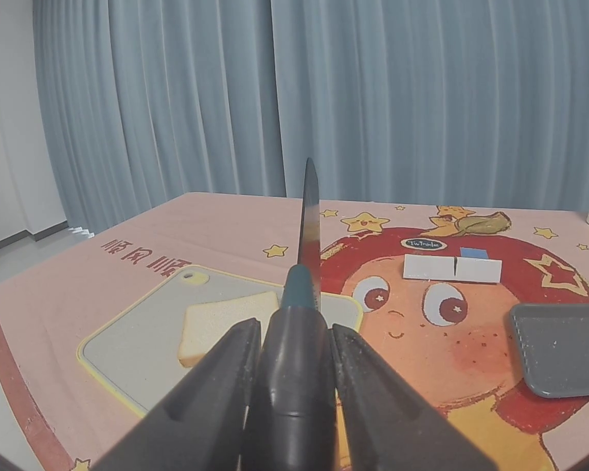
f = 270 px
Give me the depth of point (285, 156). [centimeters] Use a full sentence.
By my estimate, point (285, 156) is 106.5 centimeters from the camera.

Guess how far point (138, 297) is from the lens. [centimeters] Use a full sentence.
The distance from the camera to point (138, 297) is 32.1 centimeters.

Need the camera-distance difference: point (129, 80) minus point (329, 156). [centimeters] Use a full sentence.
The depth of point (129, 80) exceeds that of point (329, 156) by 30.1 centimeters.

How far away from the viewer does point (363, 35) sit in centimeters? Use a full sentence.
Measured from the camera, point (363, 35) is 79.5 centimeters away.

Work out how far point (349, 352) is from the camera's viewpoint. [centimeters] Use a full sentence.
The distance between the lens and point (349, 352) is 7.7 centimeters.

